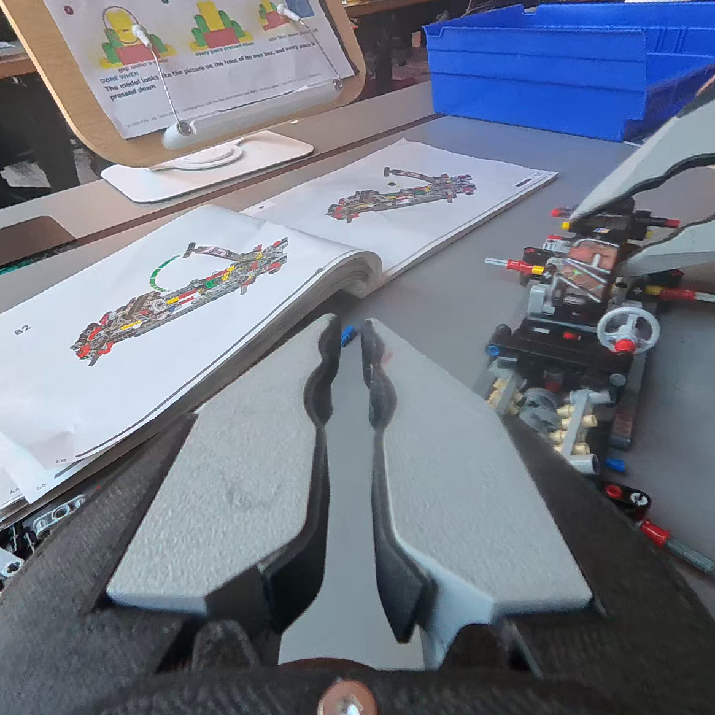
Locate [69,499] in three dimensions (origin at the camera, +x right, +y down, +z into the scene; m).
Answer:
(-0.127, 0.063, 0.214)

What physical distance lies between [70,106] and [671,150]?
0.42 m

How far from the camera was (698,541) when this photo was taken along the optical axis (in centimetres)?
18.5

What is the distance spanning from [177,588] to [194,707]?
0.69 inches

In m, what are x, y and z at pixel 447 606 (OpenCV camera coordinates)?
(0.012, 0.034, 0.066)

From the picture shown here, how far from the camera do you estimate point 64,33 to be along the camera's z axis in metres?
0.40

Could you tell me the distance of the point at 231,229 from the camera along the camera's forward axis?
401mm

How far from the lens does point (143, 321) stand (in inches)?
12.22

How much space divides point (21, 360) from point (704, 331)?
0.40 metres

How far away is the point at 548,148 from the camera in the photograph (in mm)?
543

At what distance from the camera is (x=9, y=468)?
22.9cm

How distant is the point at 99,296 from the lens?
0.35 m

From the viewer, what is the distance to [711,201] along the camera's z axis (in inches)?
16.12

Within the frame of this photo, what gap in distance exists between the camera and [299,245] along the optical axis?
34.0 centimetres

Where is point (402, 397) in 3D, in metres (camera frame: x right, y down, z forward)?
(0.009, 0.008, 0.100)
